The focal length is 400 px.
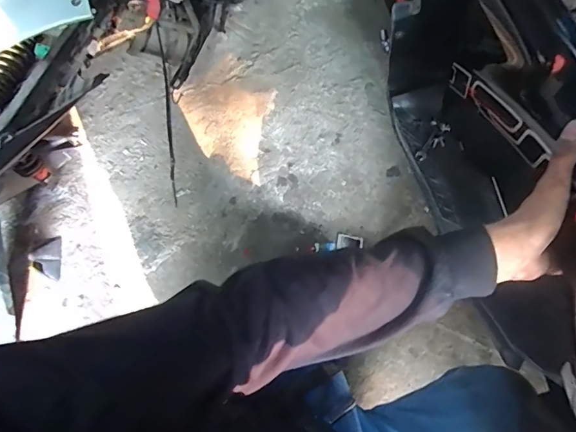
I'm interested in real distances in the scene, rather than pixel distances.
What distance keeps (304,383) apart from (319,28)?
1.014 meters

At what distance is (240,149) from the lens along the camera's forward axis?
1.021 metres

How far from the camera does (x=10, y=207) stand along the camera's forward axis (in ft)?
3.052

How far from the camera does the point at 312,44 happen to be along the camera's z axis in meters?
1.156

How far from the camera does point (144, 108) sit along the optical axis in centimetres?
106.8

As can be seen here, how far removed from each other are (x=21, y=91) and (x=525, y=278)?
28.72 inches

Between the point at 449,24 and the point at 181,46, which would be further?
the point at 181,46

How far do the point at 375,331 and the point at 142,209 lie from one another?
29.65 inches

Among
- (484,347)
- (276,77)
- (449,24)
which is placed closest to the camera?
(449,24)

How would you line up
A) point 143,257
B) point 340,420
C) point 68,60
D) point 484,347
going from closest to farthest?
point 340,420 → point 68,60 → point 484,347 → point 143,257

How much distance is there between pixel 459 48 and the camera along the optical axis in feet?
2.059

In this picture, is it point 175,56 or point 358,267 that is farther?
point 175,56

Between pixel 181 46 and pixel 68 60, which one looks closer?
pixel 68 60

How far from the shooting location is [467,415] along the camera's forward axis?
53.4 centimetres

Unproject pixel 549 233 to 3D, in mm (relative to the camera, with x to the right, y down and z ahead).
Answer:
(221, 14, 331)

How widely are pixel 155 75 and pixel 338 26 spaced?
549 millimetres

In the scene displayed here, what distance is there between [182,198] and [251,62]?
450 millimetres

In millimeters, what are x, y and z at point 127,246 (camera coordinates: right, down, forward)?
(-372, 71, 924)

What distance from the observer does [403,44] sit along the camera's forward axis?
0.651 meters

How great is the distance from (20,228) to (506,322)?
1012mm

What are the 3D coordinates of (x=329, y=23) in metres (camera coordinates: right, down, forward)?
(0.123, -0.571, 1.173)

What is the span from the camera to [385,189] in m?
0.966

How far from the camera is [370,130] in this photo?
1031 mm
